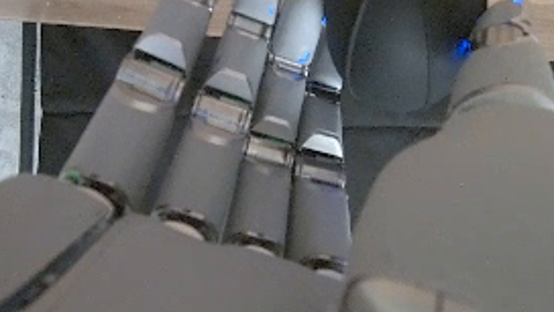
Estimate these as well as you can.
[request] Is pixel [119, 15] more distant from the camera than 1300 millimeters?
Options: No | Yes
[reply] No
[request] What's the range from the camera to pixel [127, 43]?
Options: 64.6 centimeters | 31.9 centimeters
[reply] 64.6 centimeters
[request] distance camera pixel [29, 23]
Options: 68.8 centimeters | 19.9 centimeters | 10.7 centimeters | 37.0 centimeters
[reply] 68.8 centimeters
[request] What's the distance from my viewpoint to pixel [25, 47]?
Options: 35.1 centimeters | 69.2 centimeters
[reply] 69.2 centimeters
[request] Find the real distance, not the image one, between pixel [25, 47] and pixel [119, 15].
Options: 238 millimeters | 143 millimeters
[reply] 238 millimeters
